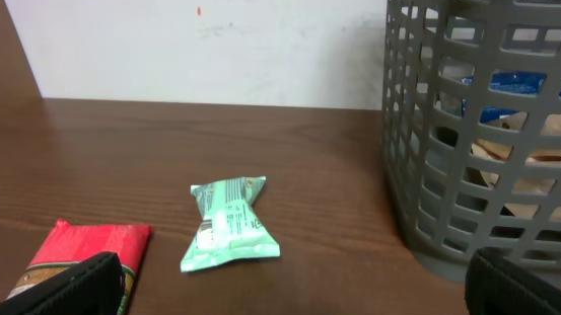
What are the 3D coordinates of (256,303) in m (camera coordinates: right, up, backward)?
(-0.021, -0.123, -0.278)

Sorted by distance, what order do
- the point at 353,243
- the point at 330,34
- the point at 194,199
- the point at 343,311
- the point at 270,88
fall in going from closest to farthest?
the point at 343,311, the point at 353,243, the point at 194,199, the point at 330,34, the point at 270,88

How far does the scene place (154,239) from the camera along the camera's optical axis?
0.341m

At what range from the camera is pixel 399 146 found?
322mm

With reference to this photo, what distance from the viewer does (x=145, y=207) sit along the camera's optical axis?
1.263 ft

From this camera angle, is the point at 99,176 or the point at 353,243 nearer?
the point at 353,243

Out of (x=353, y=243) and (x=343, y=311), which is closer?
(x=343, y=311)

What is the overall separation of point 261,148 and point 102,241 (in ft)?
0.861

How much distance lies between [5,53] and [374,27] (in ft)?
2.206

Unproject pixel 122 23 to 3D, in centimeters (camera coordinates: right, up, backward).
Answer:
(-28.8, 24.3, -59.0)

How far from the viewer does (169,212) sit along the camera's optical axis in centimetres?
37.8

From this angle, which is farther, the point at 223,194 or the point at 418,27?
the point at 223,194

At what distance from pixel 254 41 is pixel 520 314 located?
0.574 meters

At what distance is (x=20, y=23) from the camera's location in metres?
0.611

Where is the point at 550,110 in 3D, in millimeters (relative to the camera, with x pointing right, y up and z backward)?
(149, 26, -181)

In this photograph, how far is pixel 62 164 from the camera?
0.466 metres

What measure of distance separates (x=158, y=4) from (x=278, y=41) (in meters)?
0.217

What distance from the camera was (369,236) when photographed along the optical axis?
1.130 feet

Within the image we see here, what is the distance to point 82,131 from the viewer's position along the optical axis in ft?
1.820

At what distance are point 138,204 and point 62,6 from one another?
1.459ft

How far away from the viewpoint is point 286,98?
635 millimetres

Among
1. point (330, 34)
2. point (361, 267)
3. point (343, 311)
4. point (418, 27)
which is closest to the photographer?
point (418, 27)

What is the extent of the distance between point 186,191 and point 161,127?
0.670 feet
